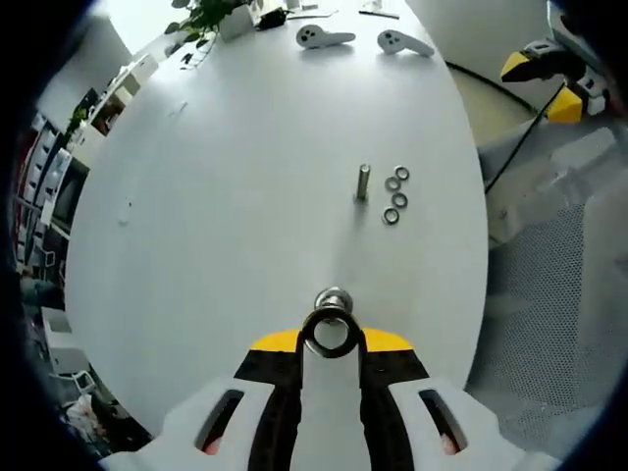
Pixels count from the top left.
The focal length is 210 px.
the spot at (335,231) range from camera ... 222 millimeters
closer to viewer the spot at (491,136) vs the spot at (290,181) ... the spot at (290,181)
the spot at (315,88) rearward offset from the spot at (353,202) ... 53 millimeters
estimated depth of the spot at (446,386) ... 49 millimeters
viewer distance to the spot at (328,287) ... 209 millimeters
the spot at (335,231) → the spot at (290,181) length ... 82 millimeters
